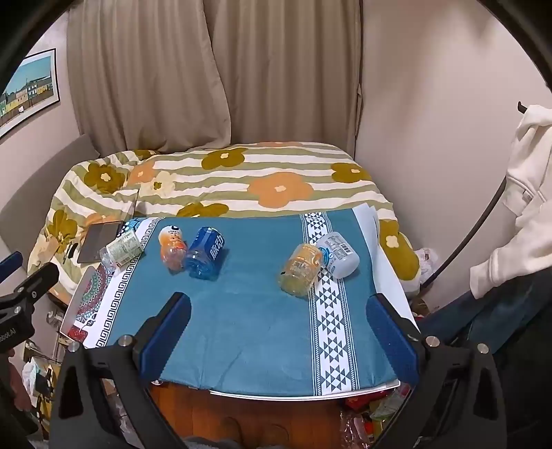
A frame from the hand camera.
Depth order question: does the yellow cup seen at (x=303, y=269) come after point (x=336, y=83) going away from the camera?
no
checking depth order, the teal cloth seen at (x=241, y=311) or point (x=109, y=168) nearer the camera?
teal cloth seen at (x=241, y=311)
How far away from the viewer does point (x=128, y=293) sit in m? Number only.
0.367
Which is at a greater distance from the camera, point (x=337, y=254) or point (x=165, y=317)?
point (x=337, y=254)
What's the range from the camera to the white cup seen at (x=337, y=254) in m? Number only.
0.369
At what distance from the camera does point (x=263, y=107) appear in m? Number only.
1.283
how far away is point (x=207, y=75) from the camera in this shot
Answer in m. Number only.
0.957
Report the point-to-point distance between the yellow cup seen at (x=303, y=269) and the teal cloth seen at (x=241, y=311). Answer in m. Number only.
0.131
